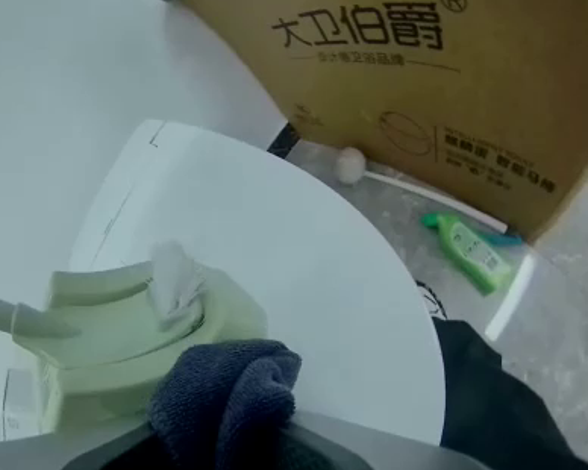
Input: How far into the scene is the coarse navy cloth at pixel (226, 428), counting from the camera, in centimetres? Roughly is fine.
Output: 6 centimetres
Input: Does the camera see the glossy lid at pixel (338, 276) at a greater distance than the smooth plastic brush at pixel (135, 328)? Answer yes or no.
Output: yes
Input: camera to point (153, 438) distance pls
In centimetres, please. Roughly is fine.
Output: 5 centimetres
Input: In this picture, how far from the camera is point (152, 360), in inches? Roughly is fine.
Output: 3 inches
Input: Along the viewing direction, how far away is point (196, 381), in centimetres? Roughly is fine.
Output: 7 centimetres
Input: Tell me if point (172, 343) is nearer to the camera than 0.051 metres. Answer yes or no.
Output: no
